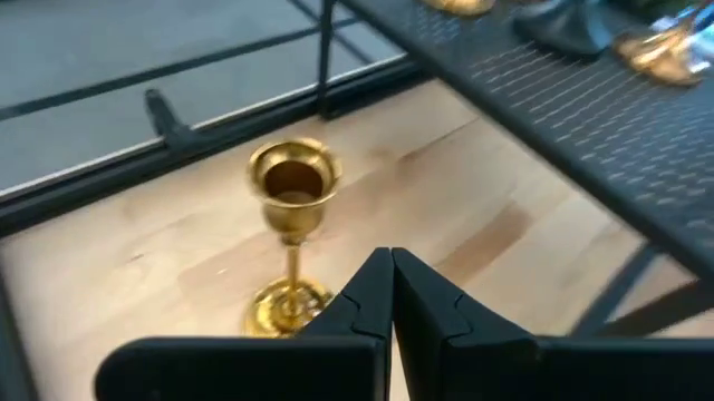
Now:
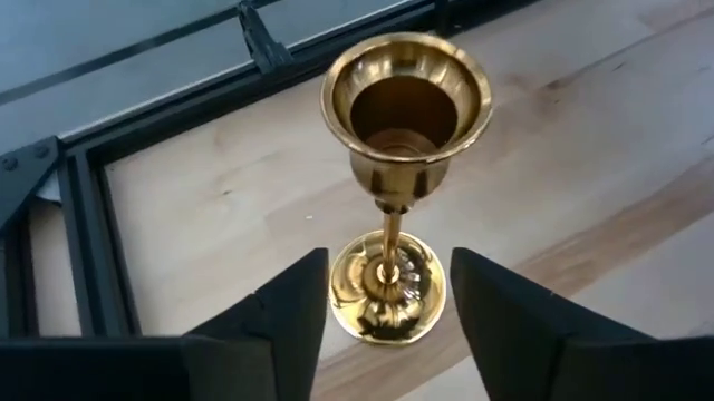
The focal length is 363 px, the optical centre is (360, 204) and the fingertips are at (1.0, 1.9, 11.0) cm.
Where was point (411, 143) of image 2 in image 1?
[300, 199]
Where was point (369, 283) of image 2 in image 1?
[278, 318]
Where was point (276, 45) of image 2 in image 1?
[184, 126]
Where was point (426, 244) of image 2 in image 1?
[325, 286]
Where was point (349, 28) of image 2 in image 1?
[249, 113]
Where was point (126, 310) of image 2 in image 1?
[29, 387]
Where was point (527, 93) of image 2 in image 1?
[389, 163]
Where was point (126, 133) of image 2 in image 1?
[29, 206]
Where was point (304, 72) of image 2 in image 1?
[210, 149]
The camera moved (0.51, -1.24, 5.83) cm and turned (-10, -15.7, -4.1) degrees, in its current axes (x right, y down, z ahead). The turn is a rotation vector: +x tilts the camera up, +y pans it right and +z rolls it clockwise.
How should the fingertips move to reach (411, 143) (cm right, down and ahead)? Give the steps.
Match in image 1: (300, 199)
Lens distortion: small
Corrected for the turn = (300, 199) rotated by (10, 15.7, 4.1) degrees = (403, 134)
Shift in y = 134 - 143 = -9 px, too small to triangulate
Depth by eye ≈ 9.2 cm
Right of the camera = (x - centre x) · depth / focal length = (411 - 360) · 9.2 / 363 = 1.3 cm
Down from the camera = (y - centre y) · depth / focal length = (143 - 204) · 9.2 / 363 = -1.5 cm
From the fingertips = (right, down, depth) - fingertips = (1.3, -1.5, 9.2) - (1.0, 1.9, 11.0) = (0.3, -3.4, -1.8) cm
Between the fingers? no
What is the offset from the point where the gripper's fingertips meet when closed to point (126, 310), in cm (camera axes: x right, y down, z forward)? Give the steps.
Match in image 1: (29, 387)
Lens distortion: small
Corrected for the turn = (29, 387) rotated by (10, 15.7, 4.1) degrees = (183, 274)
Shift in x = 183 - 126 = 57 px
Pixels from centre = 183 - 360 = -177 px
Depth = (focal length · move right - pixels from centre · move ahead) / shift = (363 · 0.51 - (-177) · 5.83) / 57 = (185.13 - (-1031.91)) / 57 = 1217.04 / 57 = 21.4 cm
Right of the camera ≈ -14.0 cm
Down from the camera ≈ 6.3 cm
From the fingertips = (right, down, depth) - fingertips = (-14.0, 6.3, 21.4) - (1.0, 1.9, 11.0) = (-15.0, 4.4, 10.4) cm
Between the fingers? no
